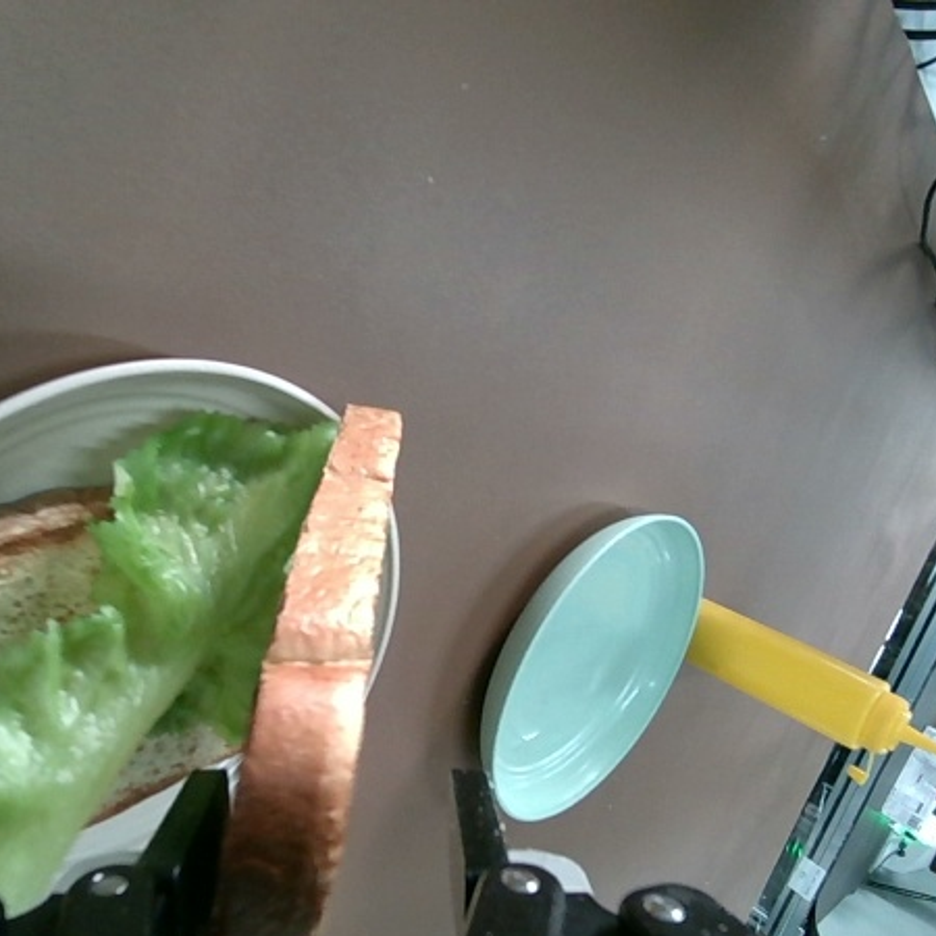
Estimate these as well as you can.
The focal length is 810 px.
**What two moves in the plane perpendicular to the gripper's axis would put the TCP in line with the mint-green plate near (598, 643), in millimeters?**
right by 139 millimeters / down by 51 millimeters

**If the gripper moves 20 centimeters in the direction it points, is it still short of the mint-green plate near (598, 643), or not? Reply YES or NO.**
YES

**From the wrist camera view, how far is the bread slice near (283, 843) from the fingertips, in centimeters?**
4.6 centimeters

